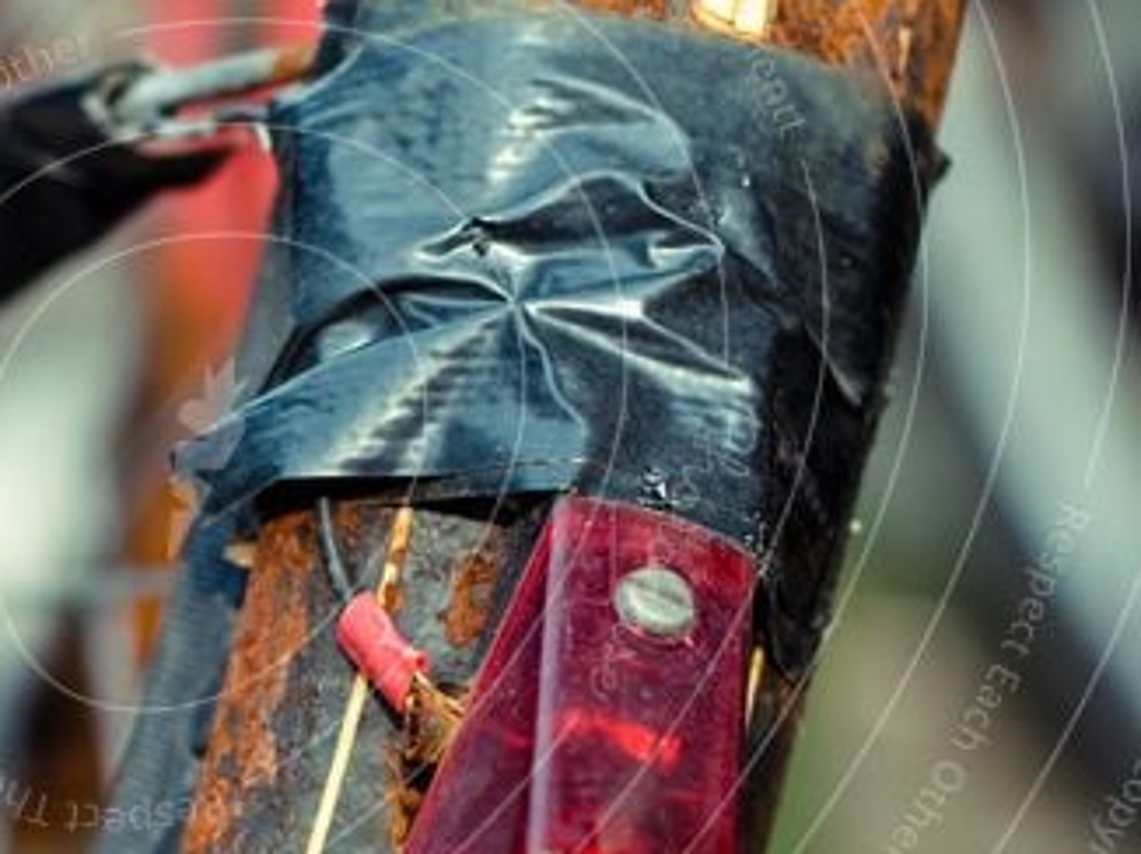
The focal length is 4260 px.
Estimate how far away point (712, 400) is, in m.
0.400
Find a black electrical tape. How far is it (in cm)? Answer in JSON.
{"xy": [582, 278], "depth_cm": 40.1}
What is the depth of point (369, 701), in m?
0.392
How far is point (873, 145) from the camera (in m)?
0.416
